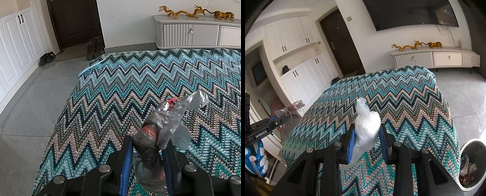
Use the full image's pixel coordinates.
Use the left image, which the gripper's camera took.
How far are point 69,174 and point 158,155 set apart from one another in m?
0.196

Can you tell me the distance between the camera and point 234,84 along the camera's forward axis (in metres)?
0.323

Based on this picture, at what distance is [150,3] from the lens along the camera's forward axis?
1324 millimetres

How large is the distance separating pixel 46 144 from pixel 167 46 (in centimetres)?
133.7

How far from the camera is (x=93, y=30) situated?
216.1 centimetres

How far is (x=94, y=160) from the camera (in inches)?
9.76

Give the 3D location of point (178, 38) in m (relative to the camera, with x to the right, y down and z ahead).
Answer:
(0.537, -0.574, 1.293)

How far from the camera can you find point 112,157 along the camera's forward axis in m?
0.092

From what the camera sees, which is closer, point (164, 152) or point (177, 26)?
point (164, 152)

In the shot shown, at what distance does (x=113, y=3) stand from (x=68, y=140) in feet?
5.077

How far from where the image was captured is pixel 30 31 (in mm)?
1814

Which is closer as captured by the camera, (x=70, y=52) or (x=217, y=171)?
(x=217, y=171)

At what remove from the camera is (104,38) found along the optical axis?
1.694 meters

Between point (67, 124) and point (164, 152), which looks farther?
point (67, 124)

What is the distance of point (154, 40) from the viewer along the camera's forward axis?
1594 mm

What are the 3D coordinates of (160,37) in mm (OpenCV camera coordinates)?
(365, -580, 1328)

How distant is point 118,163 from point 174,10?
1.660 m
